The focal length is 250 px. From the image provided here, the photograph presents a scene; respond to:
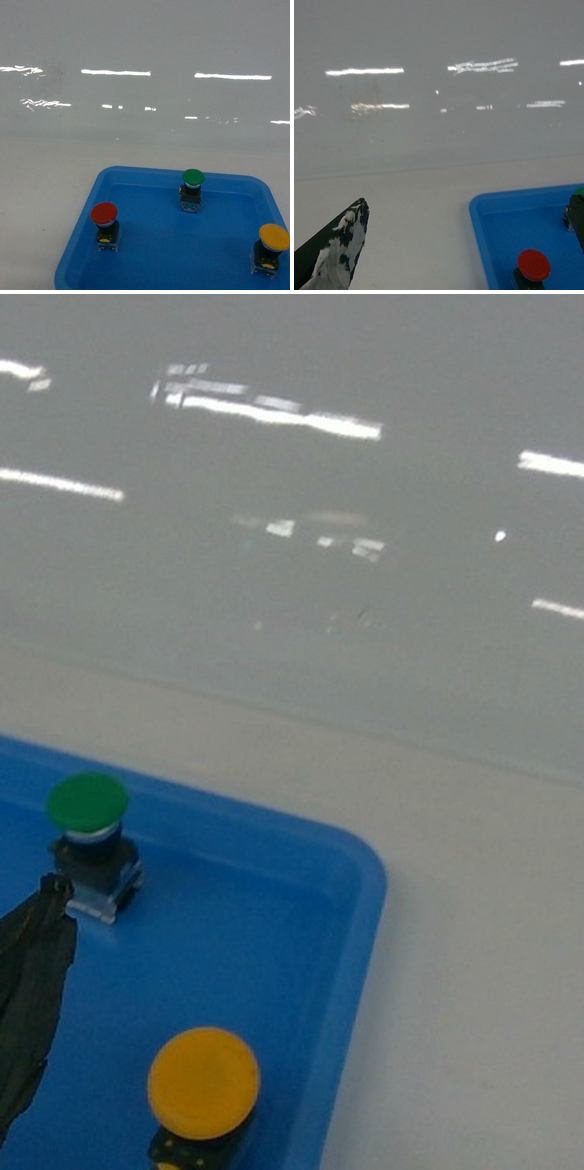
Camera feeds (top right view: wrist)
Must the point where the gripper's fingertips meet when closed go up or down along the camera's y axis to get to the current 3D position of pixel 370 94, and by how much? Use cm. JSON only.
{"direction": "up", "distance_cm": 13.1}

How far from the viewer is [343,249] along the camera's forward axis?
0.262 ft

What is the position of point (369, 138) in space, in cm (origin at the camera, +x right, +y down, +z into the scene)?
(-15.2, -1.3, 54.9)

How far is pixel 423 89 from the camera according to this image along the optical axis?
1.752 ft

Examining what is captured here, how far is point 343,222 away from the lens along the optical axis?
82 millimetres

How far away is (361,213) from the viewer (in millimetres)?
93

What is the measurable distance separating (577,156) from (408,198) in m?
0.419

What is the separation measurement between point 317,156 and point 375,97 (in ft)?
0.594

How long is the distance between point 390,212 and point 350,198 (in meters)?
0.098

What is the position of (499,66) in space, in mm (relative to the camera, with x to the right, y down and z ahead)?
(134, -172, 540)

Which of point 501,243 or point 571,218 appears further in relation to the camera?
point 501,243

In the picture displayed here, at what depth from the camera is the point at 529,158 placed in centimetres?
58.7

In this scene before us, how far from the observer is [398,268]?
0.362 m

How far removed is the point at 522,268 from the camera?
27.4 cm

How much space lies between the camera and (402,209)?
1.511ft

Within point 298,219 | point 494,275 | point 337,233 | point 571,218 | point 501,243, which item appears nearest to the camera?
point 337,233

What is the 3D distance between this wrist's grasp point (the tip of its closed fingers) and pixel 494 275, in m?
0.265

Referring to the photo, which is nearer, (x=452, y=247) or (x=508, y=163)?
(x=452, y=247)

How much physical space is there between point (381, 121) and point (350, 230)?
0.475 meters

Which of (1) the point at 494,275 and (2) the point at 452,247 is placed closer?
(1) the point at 494,275

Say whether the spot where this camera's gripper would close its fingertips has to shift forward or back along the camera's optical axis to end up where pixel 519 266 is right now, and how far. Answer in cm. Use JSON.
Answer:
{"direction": "forward", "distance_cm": 17.9}

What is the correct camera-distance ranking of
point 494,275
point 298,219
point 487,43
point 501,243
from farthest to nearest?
point 487,43 > point 298,219 > point 501,243 > point 494,275

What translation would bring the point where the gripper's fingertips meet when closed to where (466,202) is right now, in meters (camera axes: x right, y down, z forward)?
(0.040, 0.085, 0.370)

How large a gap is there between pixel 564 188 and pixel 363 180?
0.407 meters

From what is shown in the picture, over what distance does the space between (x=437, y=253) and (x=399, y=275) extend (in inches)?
2.50

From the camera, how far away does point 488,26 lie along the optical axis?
0.513 metres

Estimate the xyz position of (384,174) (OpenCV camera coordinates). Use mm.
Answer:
(-119, 67, 551)
